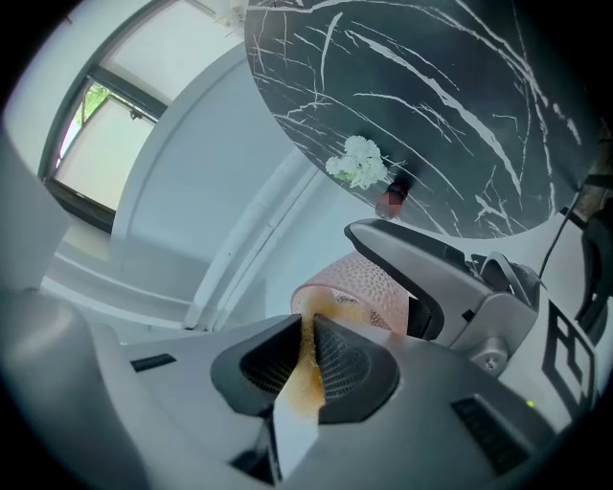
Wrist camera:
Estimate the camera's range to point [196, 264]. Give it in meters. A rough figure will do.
0.79 meters or so.
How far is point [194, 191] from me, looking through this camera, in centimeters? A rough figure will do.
Maybe 62 centimeters.
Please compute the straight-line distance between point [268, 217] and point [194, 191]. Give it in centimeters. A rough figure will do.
Roughly 43 centimeters in a straight line.
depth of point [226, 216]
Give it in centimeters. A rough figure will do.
The depth is 77 centimeters.
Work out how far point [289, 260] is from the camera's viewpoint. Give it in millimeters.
It's roughly 1109 millimeters from the lens.
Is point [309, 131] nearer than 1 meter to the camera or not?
Yep.
